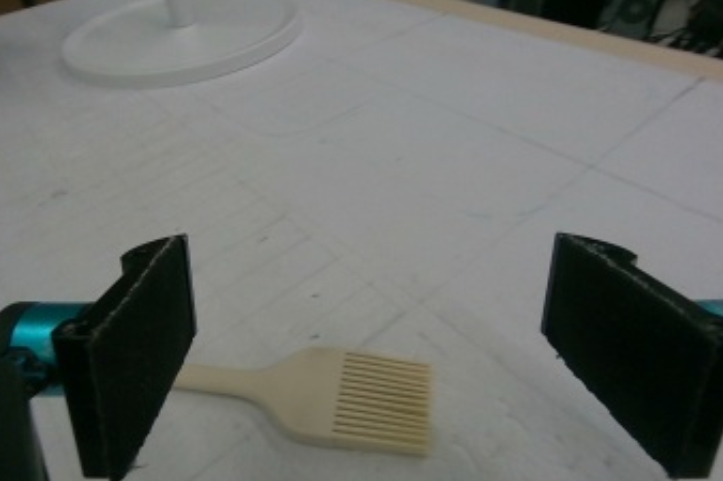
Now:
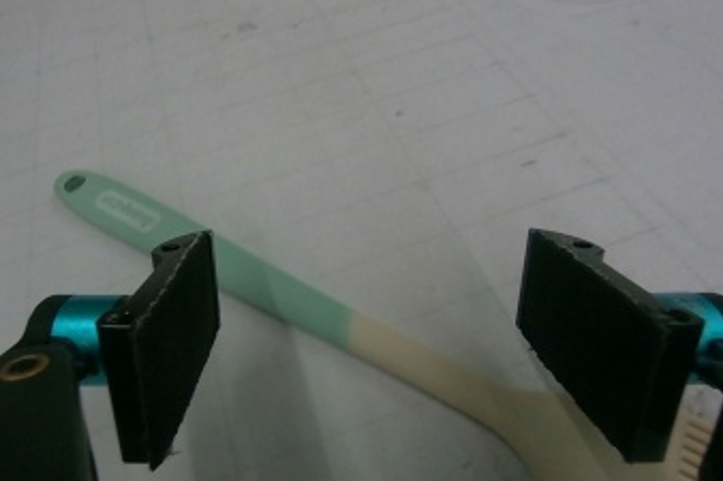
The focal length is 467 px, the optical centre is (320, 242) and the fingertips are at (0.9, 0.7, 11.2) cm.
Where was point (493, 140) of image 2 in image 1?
[240, 230]
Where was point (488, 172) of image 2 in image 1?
[238, 251]
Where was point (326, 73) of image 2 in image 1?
[123, 214]
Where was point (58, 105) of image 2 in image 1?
out of view
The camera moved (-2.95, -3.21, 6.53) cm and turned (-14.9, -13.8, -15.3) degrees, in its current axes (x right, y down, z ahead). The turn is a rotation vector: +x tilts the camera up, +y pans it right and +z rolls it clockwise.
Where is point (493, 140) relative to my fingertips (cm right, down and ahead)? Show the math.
Same point in image 1: (240, 230)
Lens distortion: small
With the camera's turn undone = (240, 230) rotated by (14.9, 13.8, 15.3) degrees = (375, 100)
Disparity in x = 375 - 493 = -118 px
Pixels from centre = 375 - 320 = 55 px
Depth = (focal length · move right - pixels from centre · move ahead) / disparity = (467 · (-2.95) - 55 · 6.53) / (-118) = (-1377.65 - 359.15) / (-118) = -1736.8 / (-118) = 14.7 cm
Right of the camera = (x - centre x) · depth / focal length = (493 - 320) · 14.7 / 467 = 5.4 cm
Down from the camera = (y - centre y) · depth / focal length = (140 - 242) · 14.7 / 467 = -3.2 cm
From the fingertips = (right, down, depth) - fingertips = (5.4, -3.2, 14.7) - (0.9, 0.7, 11.2) = (4.5, -3.9, 3.5) cm
Between the fingers? no
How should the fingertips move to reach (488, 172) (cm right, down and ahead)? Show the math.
Same point in image 1: (238, 251)
Lens distortion: small
With the camera's turn undone = (238, 251) rotated by (14.9, 13.8, 15.3) degrees = (367, 121)
Disparity in x = 367 - 488 = -121 px
Pixels from centre = 367 - 320 = 47 px
Depth = (focal length · move right - pixels from centre · move ahead) / disparity = (467 · (-2.95) - 47 · 6.53) / (-121) = (-1377.65 - 306.91) / (-121) = -1684.56 / (-121) = 13.9 cm
Right of the camera = (x - centre x) · depth / focal length = (488 - 320) · 13.9 / 467 = 5.0 cm
Down from the camera = (y - centre y) · depth / focal length = (172 - 242) · 13.9 / 467 = -2.1 cm
From the fingertips = (right, down, depth) - fingertips = (5.0, -2.1, 13.9) - (0.9, 0.7, 11.2) = (4.1, -2.8, 2.7) cm
Between the fingers? no
